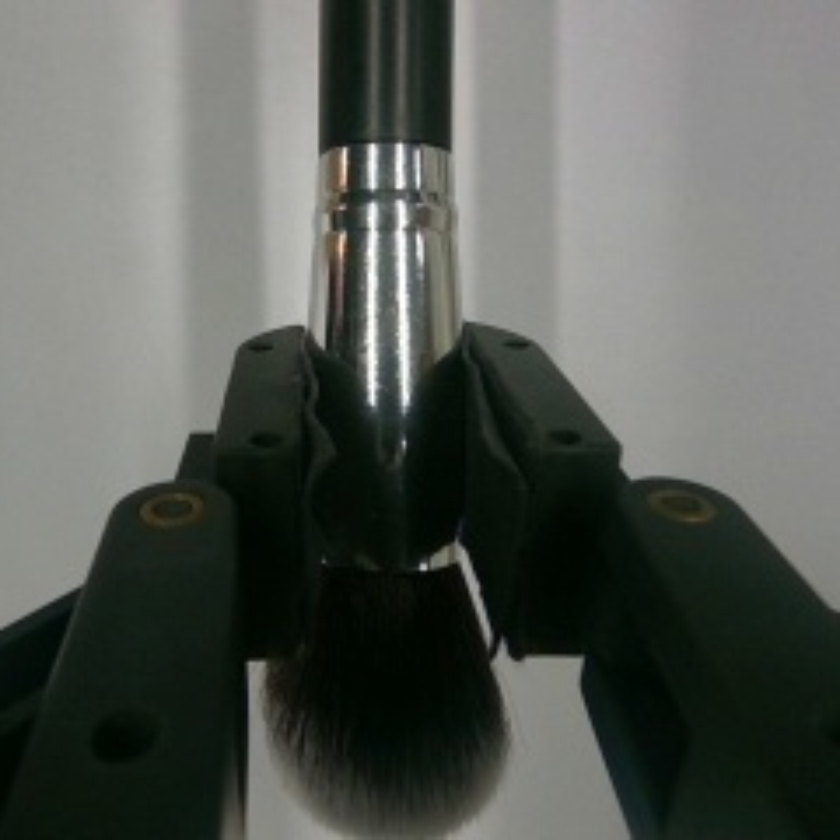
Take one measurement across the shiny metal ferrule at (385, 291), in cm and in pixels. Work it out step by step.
Actual span ~ 4.3 cm
Edge pixels: (385, 145), (385, 519)
Span in the image = 519 - 145 = 374 px
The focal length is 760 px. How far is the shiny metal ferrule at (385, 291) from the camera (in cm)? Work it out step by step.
Distance = focal length * actual span / span in the image = 760 * 4.3 / 374 = 8.7 cm
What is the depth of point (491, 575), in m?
0.09
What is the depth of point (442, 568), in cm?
9.5
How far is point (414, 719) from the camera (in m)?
0.09
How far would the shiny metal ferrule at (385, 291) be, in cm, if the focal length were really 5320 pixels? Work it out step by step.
Distance = focal length * actual span / span in the image = 5320 * 4.3 / 374 = 61.2 cm
